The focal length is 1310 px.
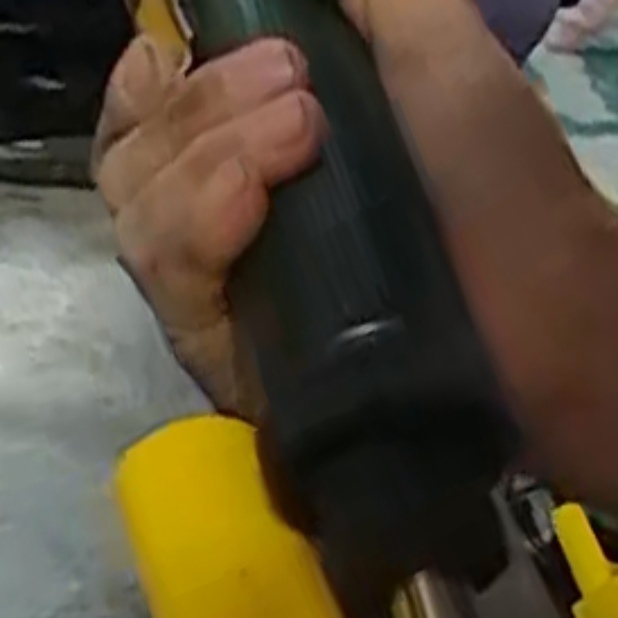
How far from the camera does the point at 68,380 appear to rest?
358 mm

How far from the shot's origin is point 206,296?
242 millimetres

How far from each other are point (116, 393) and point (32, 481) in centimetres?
4.6

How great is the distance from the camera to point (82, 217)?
440 millimetres

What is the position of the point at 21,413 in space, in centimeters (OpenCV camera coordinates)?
(-7.6, 2.7, 34.2)

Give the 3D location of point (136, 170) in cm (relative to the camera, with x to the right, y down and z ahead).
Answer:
(-3.4, -2.7, 26.2)

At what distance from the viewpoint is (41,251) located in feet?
1.38

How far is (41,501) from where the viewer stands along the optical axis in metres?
0.31

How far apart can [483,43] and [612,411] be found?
78 millimetres

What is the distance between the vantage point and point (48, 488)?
310mm

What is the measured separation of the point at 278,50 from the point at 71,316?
0.507ft

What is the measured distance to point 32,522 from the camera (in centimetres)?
29.8

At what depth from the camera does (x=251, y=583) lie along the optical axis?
218 mm

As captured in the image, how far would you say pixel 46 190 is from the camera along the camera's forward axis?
0.45 meters

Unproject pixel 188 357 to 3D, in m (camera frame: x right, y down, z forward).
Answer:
(-0.024, 0.010, 0.259)
